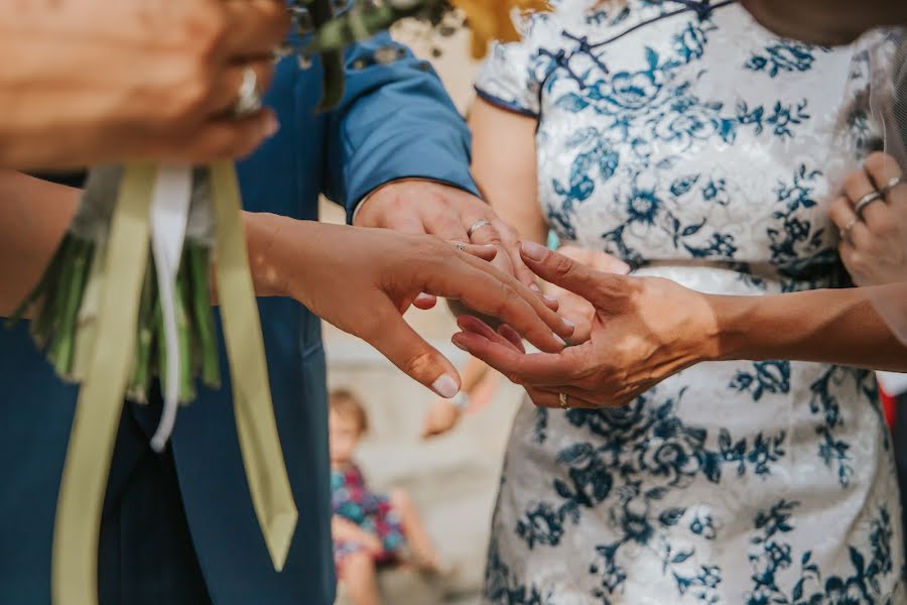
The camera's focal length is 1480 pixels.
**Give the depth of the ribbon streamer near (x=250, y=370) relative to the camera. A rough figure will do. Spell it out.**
seven hundred fifty-three millimetres

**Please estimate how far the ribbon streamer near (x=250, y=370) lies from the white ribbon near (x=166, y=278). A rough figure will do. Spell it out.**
sixty-six millimetres

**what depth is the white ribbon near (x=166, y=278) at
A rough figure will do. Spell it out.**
seven hundred twenty-four millimetres

